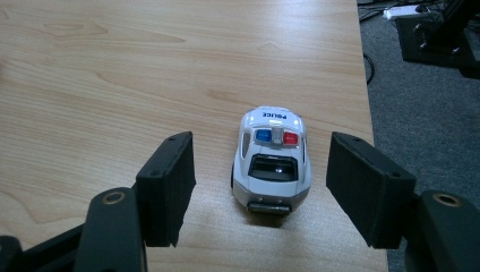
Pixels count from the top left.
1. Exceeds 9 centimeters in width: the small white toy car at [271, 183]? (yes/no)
No
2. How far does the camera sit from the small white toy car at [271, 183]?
12 centimeters
